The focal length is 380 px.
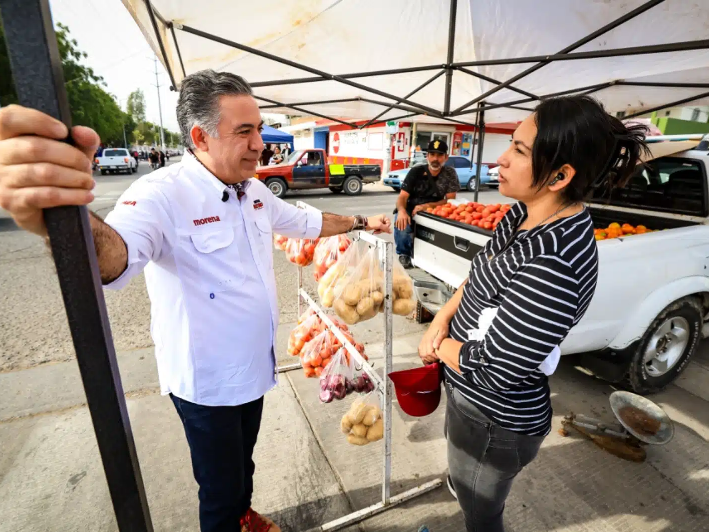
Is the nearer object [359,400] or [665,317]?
[359,400]

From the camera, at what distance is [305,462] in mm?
2471

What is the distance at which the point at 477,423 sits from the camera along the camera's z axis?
4.77ft

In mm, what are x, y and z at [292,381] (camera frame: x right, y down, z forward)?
(-548, 1010, 3325)

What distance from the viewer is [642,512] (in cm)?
219

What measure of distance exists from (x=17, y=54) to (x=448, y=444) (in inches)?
69.4

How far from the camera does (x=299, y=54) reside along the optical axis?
136 inches

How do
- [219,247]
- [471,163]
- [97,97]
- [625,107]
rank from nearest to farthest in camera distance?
[219,247]
[625,107]
[471,163]
[97,97]

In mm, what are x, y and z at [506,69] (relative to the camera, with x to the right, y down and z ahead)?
(1486, -1925, 3780)

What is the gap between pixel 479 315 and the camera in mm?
1396

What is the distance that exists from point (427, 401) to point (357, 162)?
24574 mm

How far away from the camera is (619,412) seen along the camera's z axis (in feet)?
8.70

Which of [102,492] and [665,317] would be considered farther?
[665,317]

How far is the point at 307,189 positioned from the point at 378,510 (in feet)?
44.3

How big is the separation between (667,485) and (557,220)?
2246mm

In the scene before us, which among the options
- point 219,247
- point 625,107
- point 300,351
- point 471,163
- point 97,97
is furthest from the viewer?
point 97,97

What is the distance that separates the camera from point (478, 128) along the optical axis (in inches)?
215

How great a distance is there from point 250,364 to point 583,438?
8.20 ft

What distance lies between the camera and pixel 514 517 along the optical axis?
84.2 inches

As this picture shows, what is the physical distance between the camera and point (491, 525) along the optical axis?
1570 millimetres

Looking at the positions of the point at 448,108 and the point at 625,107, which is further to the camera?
the point at 625,107

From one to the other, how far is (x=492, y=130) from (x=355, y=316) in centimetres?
2345

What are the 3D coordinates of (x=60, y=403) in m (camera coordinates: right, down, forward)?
(-2.29, 1.07, 2.89)
